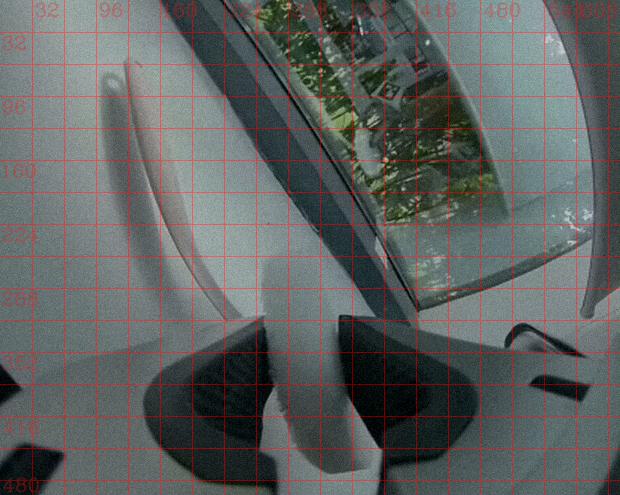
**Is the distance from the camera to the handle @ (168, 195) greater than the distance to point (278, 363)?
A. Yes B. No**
A. Yes

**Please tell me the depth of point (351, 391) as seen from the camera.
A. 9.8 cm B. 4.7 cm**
A. 9.8 cm

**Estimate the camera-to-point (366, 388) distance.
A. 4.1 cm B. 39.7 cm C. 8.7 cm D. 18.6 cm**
C. 8.7 cm

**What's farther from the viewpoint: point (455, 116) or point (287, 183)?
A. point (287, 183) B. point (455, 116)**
B. point (455, 116)

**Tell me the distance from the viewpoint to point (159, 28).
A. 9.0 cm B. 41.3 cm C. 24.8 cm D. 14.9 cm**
D. 14.9 cm

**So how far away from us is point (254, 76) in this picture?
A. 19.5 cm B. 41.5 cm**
A. 19.5 cm

